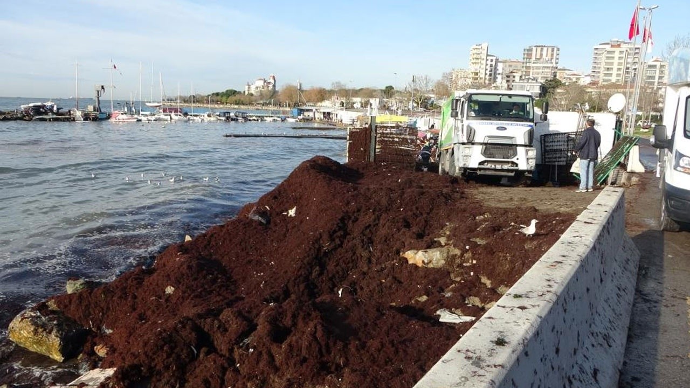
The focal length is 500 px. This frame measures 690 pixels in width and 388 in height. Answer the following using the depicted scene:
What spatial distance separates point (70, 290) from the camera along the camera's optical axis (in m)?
8.61

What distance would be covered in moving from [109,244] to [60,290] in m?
3.37

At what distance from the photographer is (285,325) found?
5074mm

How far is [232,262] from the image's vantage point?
28.2 ft

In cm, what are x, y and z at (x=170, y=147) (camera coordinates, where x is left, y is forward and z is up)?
(1657, 4741, 443)

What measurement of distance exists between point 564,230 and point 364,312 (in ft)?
10.4

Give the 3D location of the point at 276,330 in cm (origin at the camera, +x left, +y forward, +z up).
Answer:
(68, 498, -137)

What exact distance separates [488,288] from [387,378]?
8.63 feet

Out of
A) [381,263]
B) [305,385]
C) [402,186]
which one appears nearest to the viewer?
[305,385]

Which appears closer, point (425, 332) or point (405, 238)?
point (425, 332)

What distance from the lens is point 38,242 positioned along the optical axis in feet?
43.9

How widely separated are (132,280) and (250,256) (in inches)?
76.2

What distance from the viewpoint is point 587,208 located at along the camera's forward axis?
6.35 metres

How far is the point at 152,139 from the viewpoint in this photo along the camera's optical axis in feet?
186

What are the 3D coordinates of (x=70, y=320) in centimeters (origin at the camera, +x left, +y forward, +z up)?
(400, 727, -185)

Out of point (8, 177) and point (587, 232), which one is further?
point (8, 177)

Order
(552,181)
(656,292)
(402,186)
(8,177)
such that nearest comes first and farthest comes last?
(656,292)
(402,186)
(552,181)
(8,177)

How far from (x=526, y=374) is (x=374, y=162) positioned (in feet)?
52.8

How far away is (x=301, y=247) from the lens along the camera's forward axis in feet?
27.3

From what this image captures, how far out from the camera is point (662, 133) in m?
9.62

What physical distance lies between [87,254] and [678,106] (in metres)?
13.1

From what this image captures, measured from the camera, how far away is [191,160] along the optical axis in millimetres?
36906

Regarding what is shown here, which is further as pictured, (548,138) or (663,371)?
(548,138)
